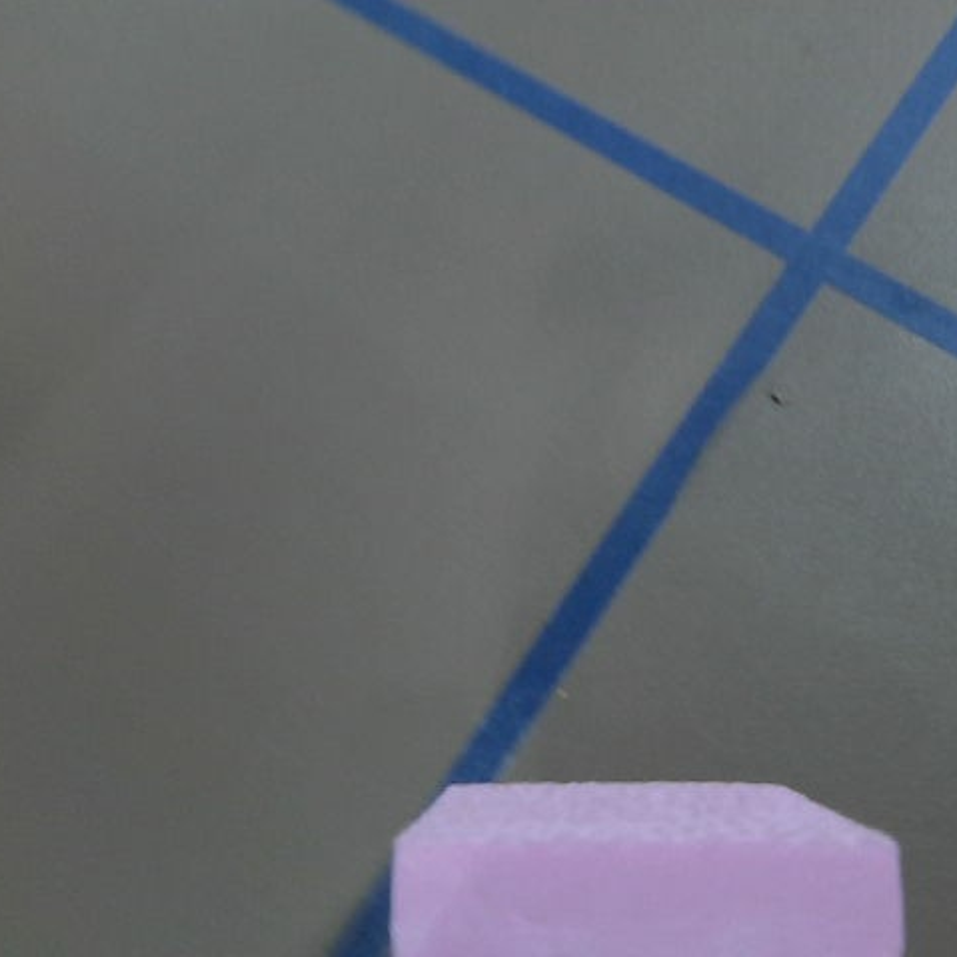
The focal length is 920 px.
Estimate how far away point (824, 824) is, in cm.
11.0
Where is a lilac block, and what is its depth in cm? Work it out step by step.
Position in the image: (510, 868)
Endpoints: (394, 870), (898, 870)
Apparent span = 898 − 394 = 504 px
Actual span ≈ 5.8 cm
Distance = focal length × actual span / apparent span = 920 × 5.8 / 504 = 10.6 cm
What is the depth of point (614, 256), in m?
0.239
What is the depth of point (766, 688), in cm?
21.0
